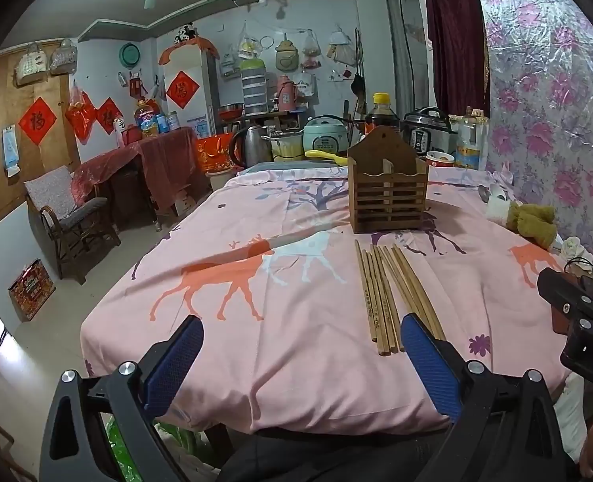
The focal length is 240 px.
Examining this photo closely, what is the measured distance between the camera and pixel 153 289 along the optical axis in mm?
350

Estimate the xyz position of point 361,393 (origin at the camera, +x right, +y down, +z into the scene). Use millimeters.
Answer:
(61, 143, 190)

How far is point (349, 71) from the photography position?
207.3 centimetres

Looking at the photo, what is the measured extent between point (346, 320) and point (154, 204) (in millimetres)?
1909

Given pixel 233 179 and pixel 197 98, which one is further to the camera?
pixel 197 98

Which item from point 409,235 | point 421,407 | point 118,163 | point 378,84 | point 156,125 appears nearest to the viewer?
point 421,407

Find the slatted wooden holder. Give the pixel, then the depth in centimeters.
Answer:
(388,194), 41.6 centimeters

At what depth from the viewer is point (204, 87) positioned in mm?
2032

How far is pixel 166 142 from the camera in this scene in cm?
164.0

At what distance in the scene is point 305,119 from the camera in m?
2.39

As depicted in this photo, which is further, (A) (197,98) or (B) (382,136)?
(A) (197,98)

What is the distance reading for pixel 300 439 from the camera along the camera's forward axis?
0.618 feet

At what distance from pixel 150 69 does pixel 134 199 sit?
1.75 meters

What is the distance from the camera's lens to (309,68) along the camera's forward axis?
6.938 ft

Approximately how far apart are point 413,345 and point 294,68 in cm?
274.6

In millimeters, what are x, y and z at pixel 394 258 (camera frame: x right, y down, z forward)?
(158, 27, 372)

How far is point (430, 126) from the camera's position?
910 mm

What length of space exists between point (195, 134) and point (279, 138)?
1.48 meters
